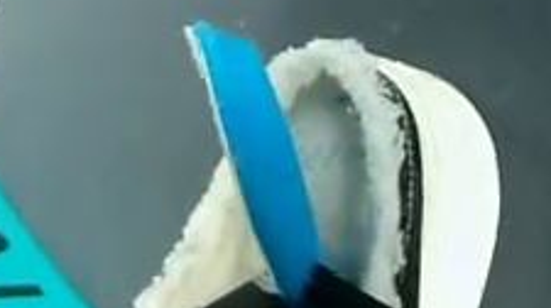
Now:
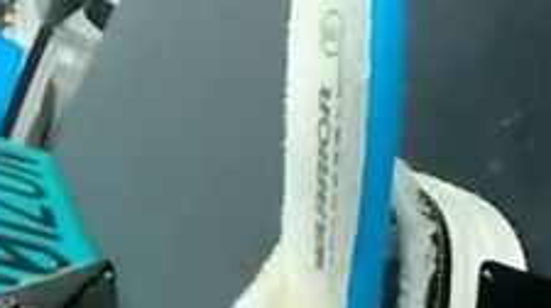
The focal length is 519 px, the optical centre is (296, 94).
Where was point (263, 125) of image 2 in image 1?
[165, 48]
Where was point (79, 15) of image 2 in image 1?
out of view
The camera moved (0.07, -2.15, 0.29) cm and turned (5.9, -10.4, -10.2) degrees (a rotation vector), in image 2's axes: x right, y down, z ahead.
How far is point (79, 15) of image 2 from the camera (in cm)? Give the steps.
Match in image 1: out of view, so can't triangulate
Estimated depth ≈ 118.1 cm
